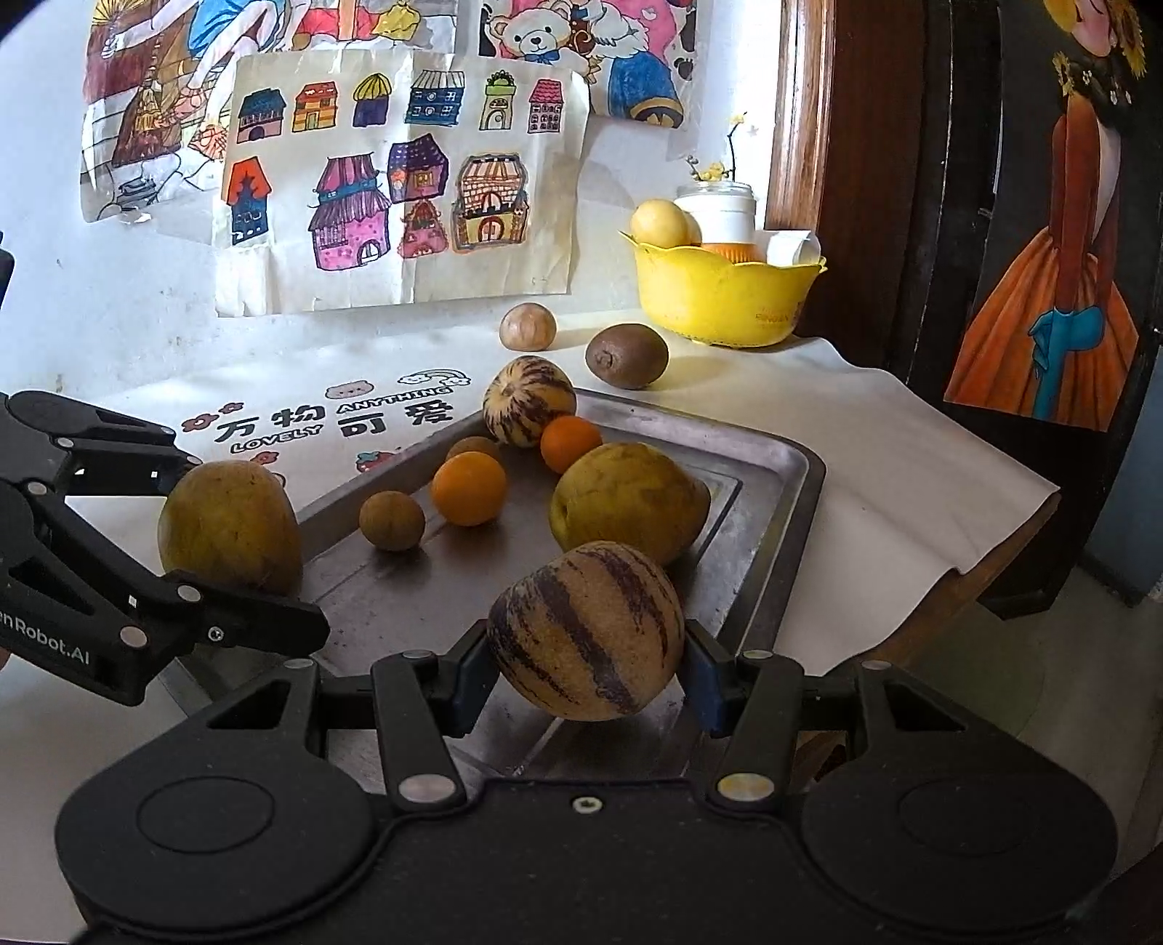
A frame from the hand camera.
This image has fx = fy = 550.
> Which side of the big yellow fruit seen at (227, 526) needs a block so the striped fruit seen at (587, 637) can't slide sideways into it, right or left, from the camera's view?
right
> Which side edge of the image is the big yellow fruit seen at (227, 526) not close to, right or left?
right
